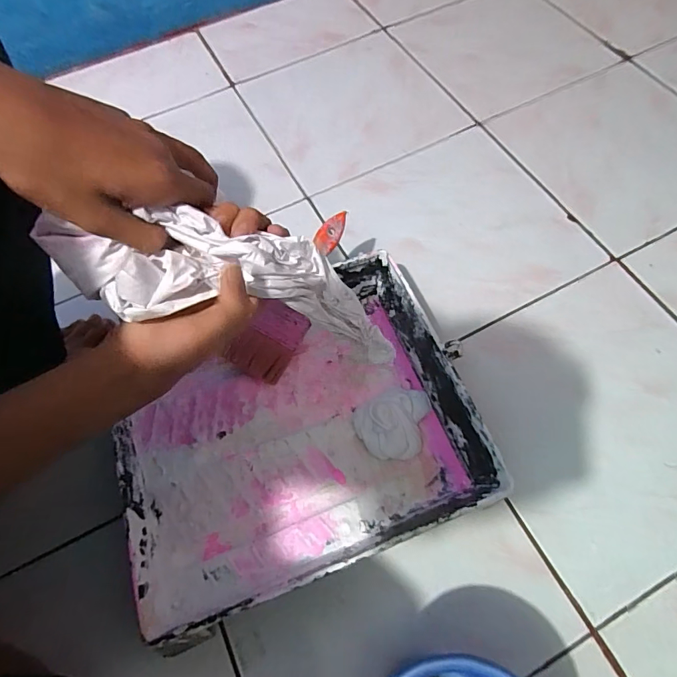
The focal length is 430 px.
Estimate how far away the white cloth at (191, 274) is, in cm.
31.8
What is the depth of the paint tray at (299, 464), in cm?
46.6
